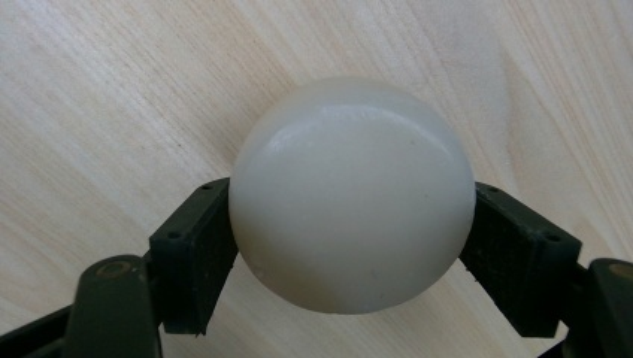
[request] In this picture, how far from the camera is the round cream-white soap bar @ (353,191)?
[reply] 7.6 centimeters
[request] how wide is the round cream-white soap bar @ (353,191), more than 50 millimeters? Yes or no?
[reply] Yes
